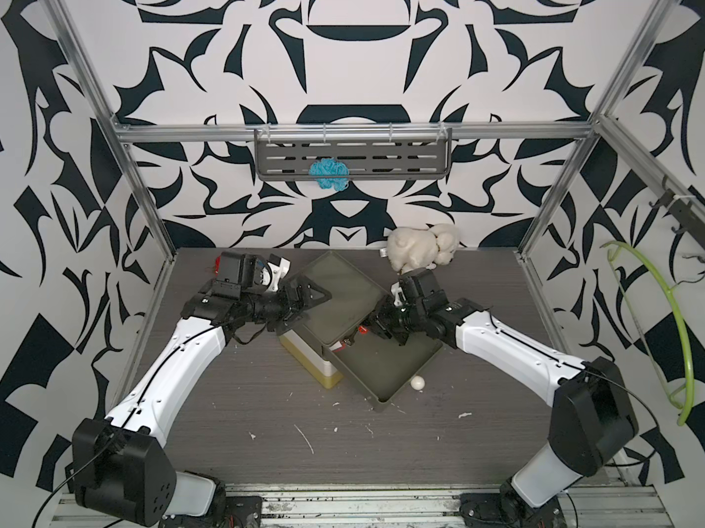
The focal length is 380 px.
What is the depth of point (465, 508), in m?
0.746
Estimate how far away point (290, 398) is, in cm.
91.5
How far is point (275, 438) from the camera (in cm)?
84.9
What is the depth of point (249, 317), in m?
0.661
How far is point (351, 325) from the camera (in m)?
0.791
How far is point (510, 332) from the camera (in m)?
0.566
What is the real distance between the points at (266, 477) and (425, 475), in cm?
34.0
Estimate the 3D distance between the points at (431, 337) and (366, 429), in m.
0.334
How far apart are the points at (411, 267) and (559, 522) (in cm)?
66.6
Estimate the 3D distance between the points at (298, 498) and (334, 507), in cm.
7.7
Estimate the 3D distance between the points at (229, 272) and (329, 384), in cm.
42.7
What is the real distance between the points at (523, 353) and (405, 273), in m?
0.252
